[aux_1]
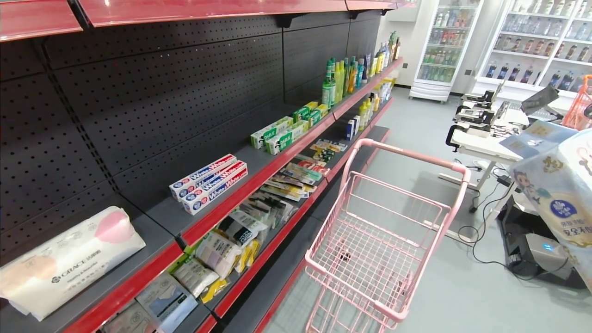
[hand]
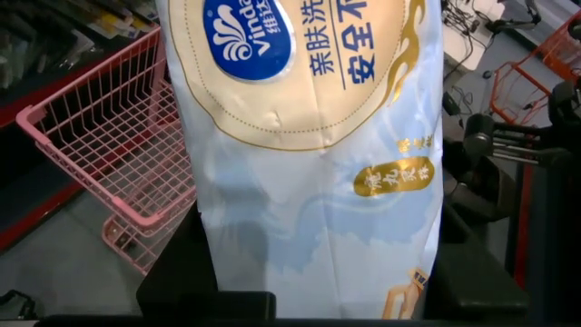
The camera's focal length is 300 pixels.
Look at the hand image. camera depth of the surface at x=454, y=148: 159 centimeters.
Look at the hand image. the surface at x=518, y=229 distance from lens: 174 centimeters.
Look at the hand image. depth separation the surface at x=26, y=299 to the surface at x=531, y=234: 86 centimeters.
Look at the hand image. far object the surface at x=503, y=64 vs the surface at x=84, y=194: The surface at x=503, y=64.
